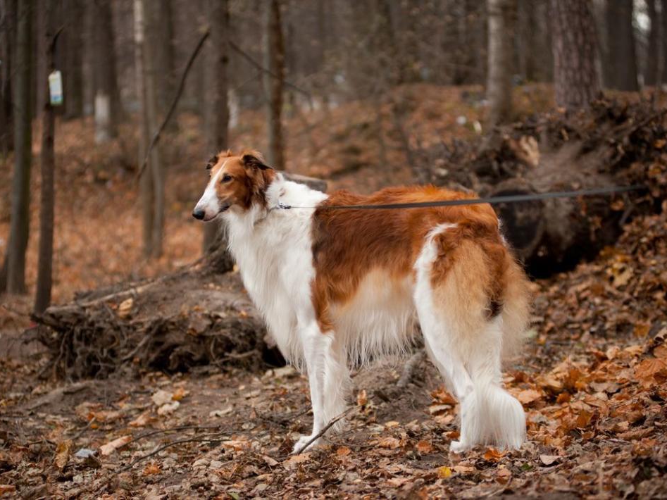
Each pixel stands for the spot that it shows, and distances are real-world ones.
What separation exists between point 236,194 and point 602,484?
3160 millimetres

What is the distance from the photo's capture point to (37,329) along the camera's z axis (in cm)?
776

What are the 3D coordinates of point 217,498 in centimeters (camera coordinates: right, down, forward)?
(-69, 149, 426)

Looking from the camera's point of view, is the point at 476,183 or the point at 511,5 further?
the point at 511,5

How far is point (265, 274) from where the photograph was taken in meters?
5.47

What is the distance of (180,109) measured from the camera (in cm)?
2575

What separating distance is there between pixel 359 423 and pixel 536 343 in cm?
243

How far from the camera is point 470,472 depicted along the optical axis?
4.11 metres

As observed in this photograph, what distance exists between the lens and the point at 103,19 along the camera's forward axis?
75.5 feet

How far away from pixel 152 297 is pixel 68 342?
1001mm

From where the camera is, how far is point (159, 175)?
15377 millimetres

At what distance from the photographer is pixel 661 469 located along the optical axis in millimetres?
3347

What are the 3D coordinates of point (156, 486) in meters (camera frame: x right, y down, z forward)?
(-1.16, 1.55, 4.66)

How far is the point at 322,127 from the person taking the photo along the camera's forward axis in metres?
21.5

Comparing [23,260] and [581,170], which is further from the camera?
[23,260]

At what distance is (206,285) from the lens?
26.9 feet

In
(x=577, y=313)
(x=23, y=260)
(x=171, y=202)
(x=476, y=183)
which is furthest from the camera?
(x=171, y=202)

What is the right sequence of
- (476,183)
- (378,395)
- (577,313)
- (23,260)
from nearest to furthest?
1. (378,395)
2. (577,313)
3. (476,183)
4. (23,260)

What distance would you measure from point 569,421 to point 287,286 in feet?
7.13

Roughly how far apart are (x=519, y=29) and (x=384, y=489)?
730 inches

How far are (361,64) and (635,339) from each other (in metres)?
13.2

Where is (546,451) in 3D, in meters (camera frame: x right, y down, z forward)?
(1.32, 1.24, 4.38)

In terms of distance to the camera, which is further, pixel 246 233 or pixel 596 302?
pixel 596 302
